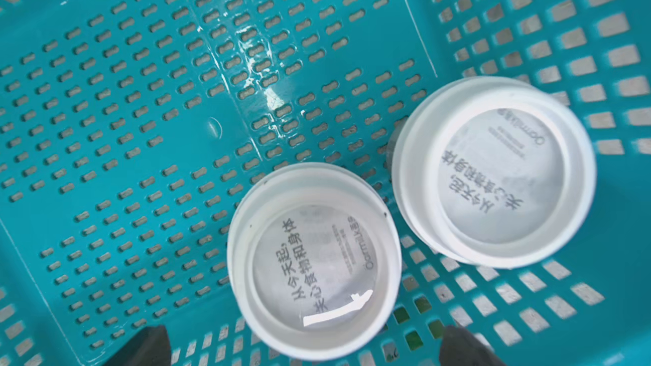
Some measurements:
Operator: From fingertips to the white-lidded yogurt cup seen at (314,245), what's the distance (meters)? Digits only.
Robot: 0.039
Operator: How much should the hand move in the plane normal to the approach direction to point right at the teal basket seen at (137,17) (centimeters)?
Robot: 9.5 to the left and 6.3 up
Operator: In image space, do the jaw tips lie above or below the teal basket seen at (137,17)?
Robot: Below.
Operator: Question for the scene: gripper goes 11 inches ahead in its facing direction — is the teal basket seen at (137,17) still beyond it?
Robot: No.
